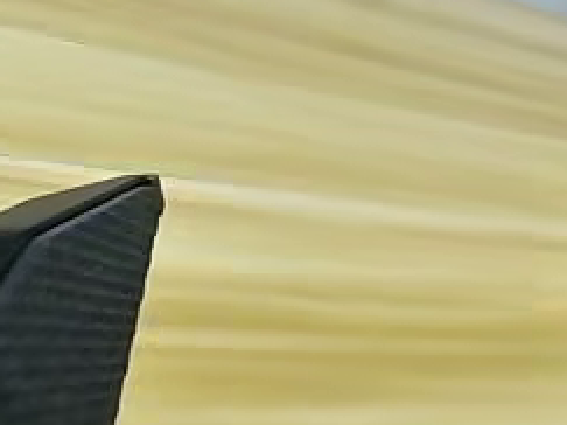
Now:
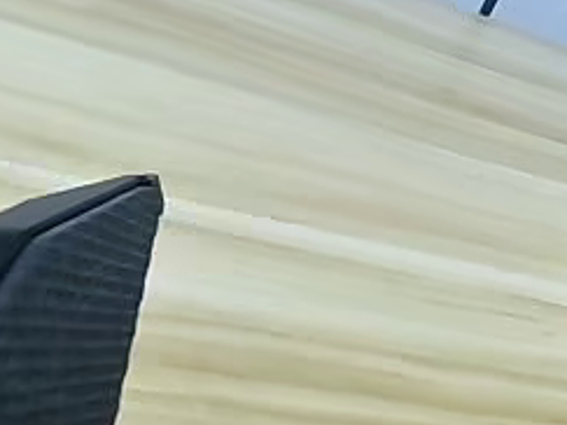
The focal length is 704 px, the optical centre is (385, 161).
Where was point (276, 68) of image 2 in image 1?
[161, 36]
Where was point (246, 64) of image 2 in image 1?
[129, 34]
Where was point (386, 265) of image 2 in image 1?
[275, 213]
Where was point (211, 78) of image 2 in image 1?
[92, 51]
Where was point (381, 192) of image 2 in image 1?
[270, 147]
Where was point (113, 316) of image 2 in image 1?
on the gripper
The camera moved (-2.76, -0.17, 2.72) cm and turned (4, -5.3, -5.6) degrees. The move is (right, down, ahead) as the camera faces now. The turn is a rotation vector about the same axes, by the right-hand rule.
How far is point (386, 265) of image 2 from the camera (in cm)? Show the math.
Same point in image 1: (275, 213)
Lens distortion: small
Corrected for the turn = (275, 213) rotated by (-4, 5.3, 5.6) degrees = (333, 254)
Disparity in x = 333 - 386 = -53 px
Pixels from centre = 333 - 385 = -52 px
Depth = (focal length * move right - pixels from centre * move ahead) / disparity = (704 * (-2.76) - (-52) * 2.72) / (-53) = (-1943.04 - (-141.44)) / (-53) = -1801.6 / (-53) = 34.0 cm
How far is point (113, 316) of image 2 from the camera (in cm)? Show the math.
Same point in image 1: it moves with the camera, so can't triangulate
Depth ≈ 8.7 cm
